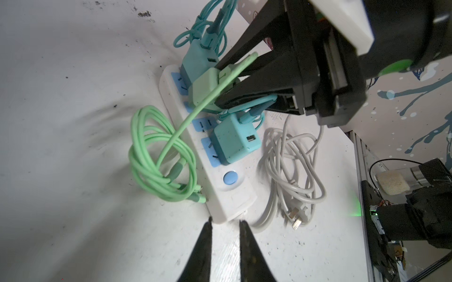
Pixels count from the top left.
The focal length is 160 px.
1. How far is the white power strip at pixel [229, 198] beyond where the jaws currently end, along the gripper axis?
About 5.9 cm
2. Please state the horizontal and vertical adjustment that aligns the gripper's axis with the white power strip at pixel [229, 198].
Right: 0.5 cm; down: 4.0 cm
